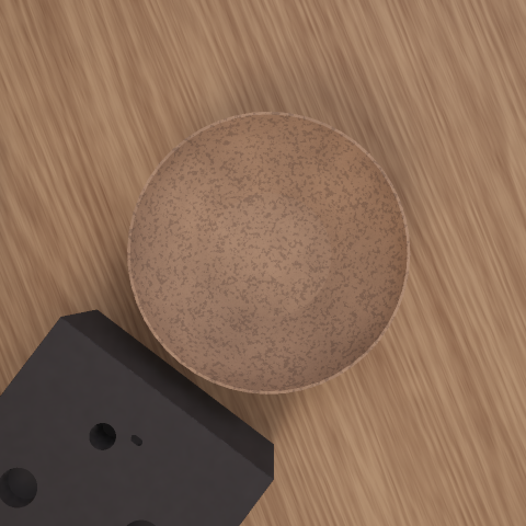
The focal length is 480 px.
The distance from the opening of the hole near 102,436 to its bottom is 2.3 cm.
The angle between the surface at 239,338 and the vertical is 49°.
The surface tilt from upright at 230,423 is 0°.
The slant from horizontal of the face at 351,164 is 54°.
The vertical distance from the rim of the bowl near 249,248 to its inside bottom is 4.7 cm.
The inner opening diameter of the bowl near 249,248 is 17.3 cm.
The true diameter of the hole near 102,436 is 1.6 cm.
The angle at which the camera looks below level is 88°.
